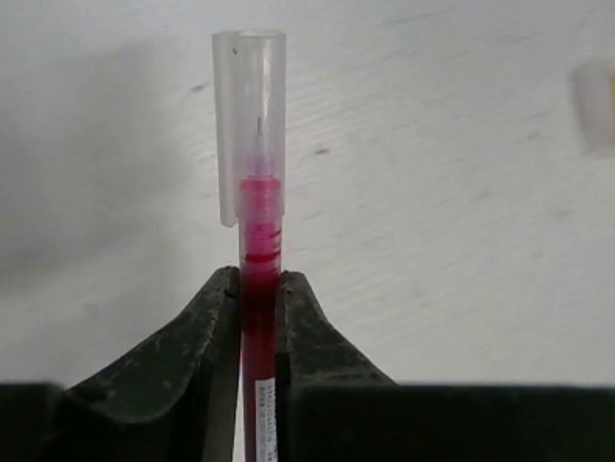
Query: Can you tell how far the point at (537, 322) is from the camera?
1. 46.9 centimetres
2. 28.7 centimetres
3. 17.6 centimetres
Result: 2
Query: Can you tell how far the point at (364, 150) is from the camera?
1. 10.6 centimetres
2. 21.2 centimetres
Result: 2
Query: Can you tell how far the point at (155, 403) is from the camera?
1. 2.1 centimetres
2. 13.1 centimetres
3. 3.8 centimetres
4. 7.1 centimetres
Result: 4
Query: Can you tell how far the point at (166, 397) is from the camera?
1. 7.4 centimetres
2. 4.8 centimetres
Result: 1
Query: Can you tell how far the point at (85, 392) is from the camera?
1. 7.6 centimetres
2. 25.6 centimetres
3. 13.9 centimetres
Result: 1
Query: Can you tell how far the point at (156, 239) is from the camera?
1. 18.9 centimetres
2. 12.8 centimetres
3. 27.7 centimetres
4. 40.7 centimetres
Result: 1
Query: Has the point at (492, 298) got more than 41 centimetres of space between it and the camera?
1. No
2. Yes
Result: 1
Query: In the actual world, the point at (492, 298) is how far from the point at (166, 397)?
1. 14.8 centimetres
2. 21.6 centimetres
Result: 2
